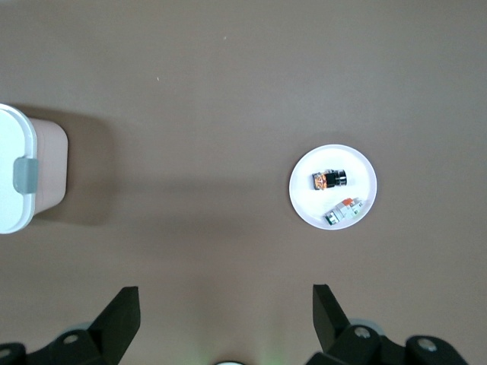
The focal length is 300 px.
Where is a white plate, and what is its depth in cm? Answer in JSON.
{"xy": [312, 203], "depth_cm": 64.8}
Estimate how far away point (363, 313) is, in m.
0.682
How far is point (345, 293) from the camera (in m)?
0.678
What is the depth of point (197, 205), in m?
0.673
